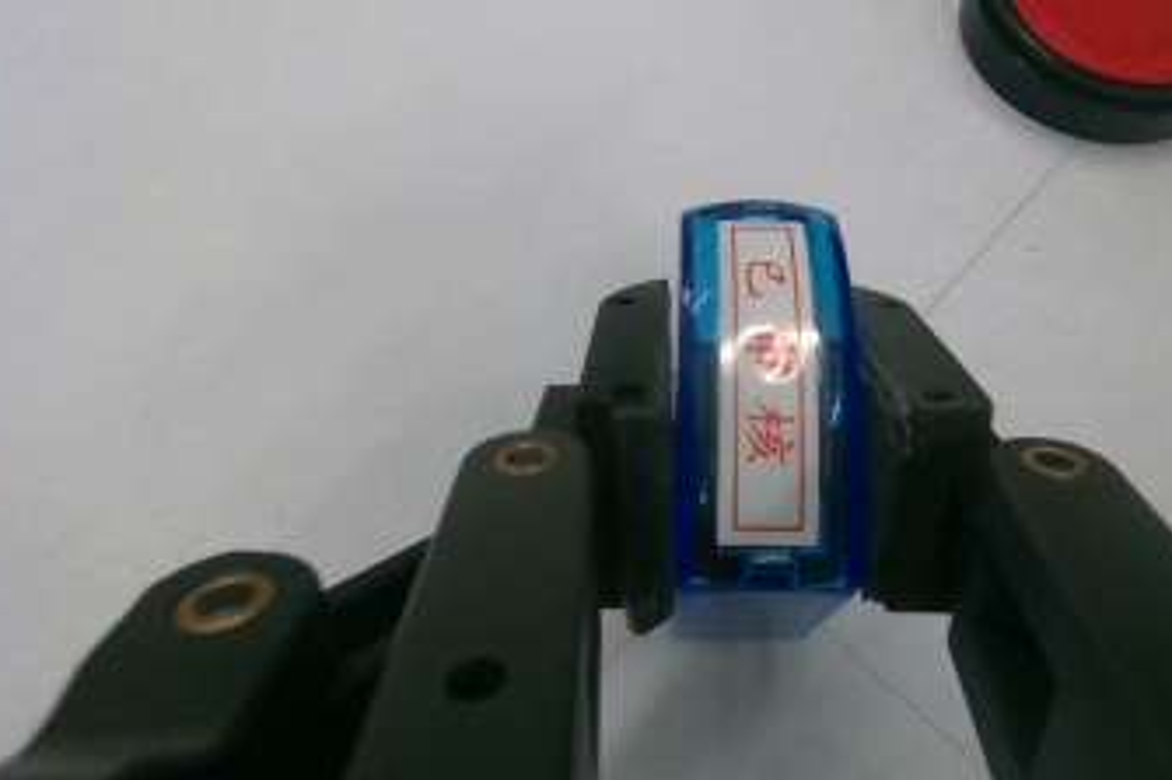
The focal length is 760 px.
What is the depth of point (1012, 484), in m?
0.077
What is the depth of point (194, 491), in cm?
13.9
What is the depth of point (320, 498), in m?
0.139
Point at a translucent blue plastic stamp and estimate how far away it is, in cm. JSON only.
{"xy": [771, 414], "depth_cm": 9.6}
